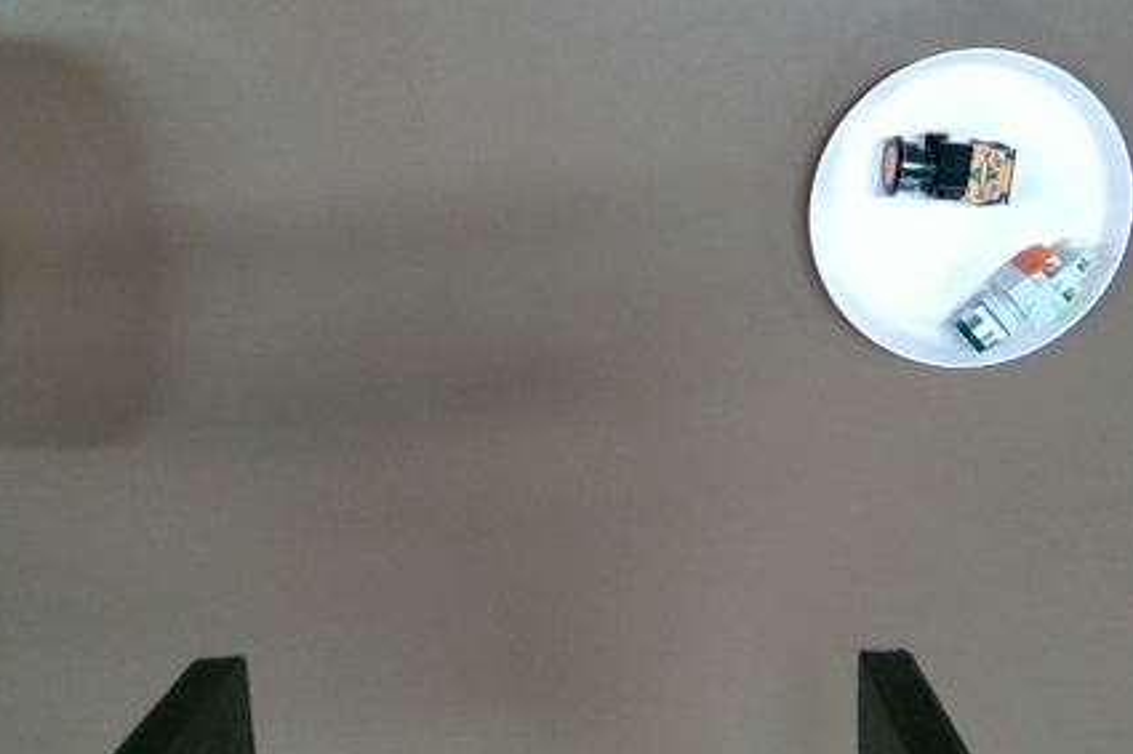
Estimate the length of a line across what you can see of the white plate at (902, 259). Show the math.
Physical span ~ 18.4 cm
Edge pixels: (855, 325), (1089, 91)
Span in pixels = sqrt((1089 - 855)**2 + (325 - 91)**2) = 331 px
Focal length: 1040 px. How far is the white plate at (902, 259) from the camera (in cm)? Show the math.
Distance = focal length * physical span / span in pixels = 1040 * 18.4 / 331 = 57.8 cm
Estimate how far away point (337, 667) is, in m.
0.70
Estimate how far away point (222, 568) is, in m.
0.68
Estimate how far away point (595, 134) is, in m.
0.60
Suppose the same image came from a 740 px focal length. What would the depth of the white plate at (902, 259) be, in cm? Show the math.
Distance = focal length * physical span / span in pixels = 740 * 18.4 / 331 = 41.1 cm
